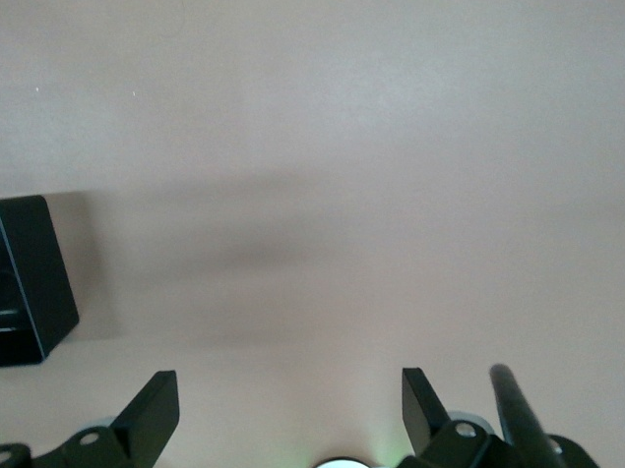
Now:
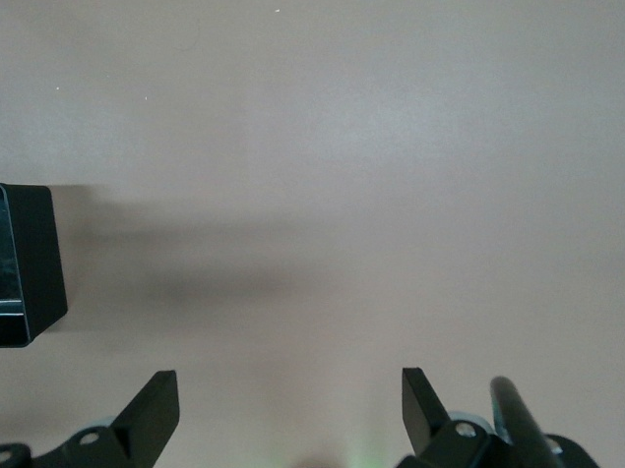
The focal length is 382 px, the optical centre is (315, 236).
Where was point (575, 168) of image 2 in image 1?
[606, 137]
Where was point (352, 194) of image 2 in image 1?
[363, 181]
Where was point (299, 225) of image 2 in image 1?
[309, 217]
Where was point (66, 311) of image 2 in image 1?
[78, 321]
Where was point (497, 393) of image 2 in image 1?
on the gripper
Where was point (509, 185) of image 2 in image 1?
[532, 160]
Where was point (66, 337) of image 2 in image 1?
[80, 345]
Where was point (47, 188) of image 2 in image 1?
[42, 197]
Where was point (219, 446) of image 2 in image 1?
[244, 440]
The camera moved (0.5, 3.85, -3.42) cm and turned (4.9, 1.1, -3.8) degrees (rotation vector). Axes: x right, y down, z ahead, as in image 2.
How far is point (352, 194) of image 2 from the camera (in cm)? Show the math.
Same point in image 1: (363, 181)
Lens distortion: small
Without the rotation = (363, 181) rotated by (-4.9, -1.1, 3.8) degrees = (358, 217)
Parallax in y = 217 − 194 = 23 px
Pixels from centre = 217 − 236 = -19 px
Depth = (focal length × move down − pixels from centre × move ahead) / parallax = (382 × 3.85 − (-19) × (-3.42)) / 23 = (1470.7 − 64.98) / 23 = 1405.72 / 23 = 61.1 cm
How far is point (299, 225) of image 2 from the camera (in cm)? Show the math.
Same point in image 1: (309, 217)
Lens distortion: small
Without the rotation = (309, 217) rotated by (-4.9, -1.1, 3.8) degrees = (302, 249)
Parallax in y = 249 − 225 = 24 px
Pixels from centre = 249 − 236 = 13 px
Depth = (focal length × move down − pixels from centre × move ahead) / parallax = (382 × 3.85 − 13 × (-3.42)) / 24 = (1470.7 − (-44.46)) / 24 = 1515.16 / 24 = 63.1 cm
